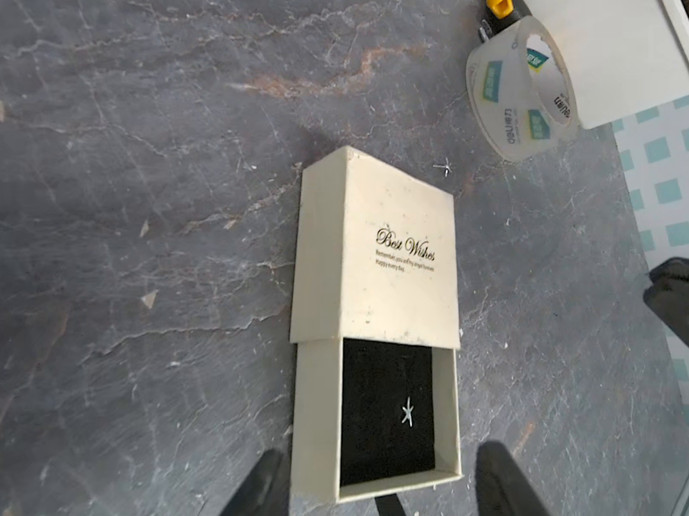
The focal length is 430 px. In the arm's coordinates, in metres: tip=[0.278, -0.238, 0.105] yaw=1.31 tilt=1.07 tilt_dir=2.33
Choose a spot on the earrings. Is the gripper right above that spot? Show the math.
Earrings: at (408, 411)
Spot straight below the gripper: (204, 448)
Error right in the picture ≈ 0.087 m
Error up in the picture ≈ 0.012 m
Picture right, in the arm's axes = (cos(yaw), sin(yaw)) = (cos(1.31), sin(1.31)) = (0.258, 0.966)
Picture up, in the arm's axes = (-sin(yaw), cos(yaw)) = (-0.966, 0.258)
Move = error right * picture right + error up * picture up = 0.087 * (0.258, 0.966) + 0.012 * (-0.966, 0.258) = (0.011, 0.087) m
Target = tip + move = (0.278, -0.238) + (0.011, 0.087) = (0.289, -0.151) m
Distance to move = sqrt(0.011^2 + 0.087^2) = 0.088 m
Lined up (within 0.02 m)? 0.088 >= 0.02, so no
